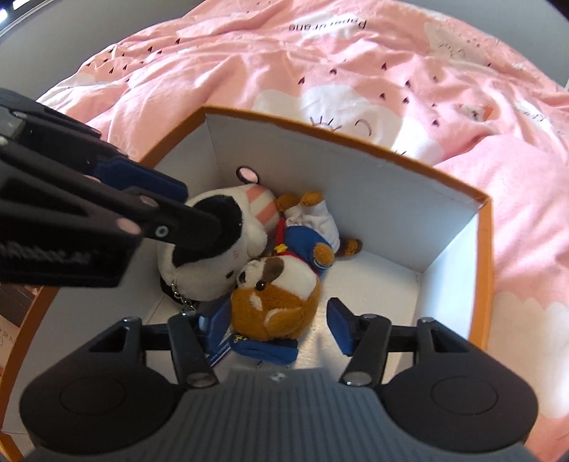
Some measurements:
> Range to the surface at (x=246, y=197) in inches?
7.8 inches
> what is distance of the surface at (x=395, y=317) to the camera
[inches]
8.0 inches
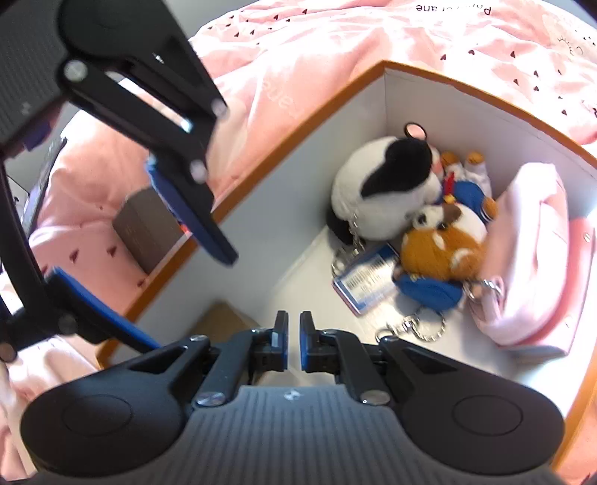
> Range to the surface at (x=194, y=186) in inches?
4.3 inches
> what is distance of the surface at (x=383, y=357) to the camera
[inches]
3.2 inches
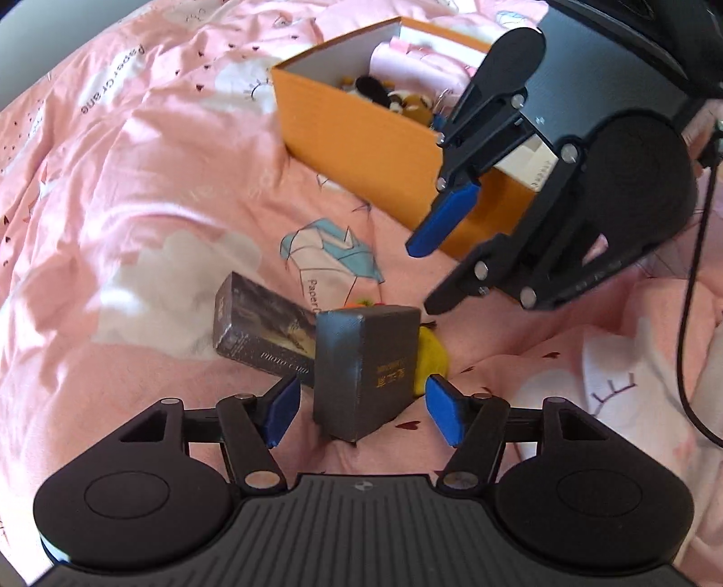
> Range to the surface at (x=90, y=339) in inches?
6.2 inches
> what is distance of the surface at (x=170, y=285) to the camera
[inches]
7.8 inches
